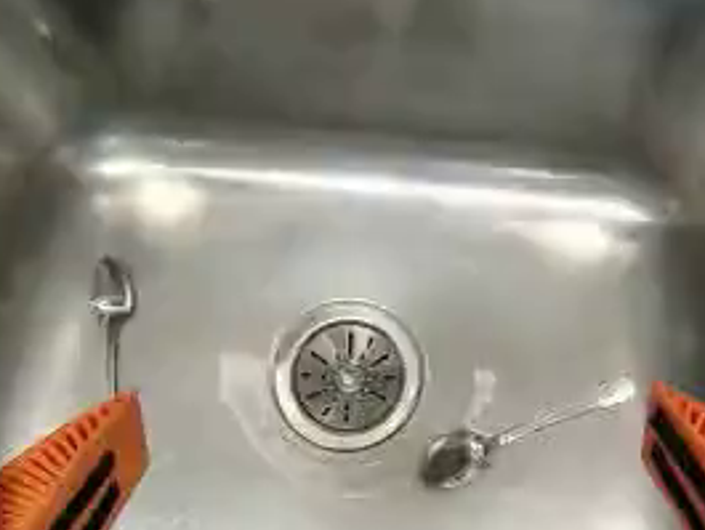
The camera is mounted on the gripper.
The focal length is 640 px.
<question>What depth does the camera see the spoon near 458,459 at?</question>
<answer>463 millimetres</answer>
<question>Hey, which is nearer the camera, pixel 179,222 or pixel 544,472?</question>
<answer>pixel 544,472</answer>
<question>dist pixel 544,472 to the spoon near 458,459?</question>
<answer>61 millimetres</answer>
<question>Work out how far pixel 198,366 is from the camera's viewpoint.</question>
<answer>497 millimetres</answer>
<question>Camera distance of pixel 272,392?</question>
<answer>491 millimetres</answer>
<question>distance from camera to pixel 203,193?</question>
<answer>529 millimetres</answer>
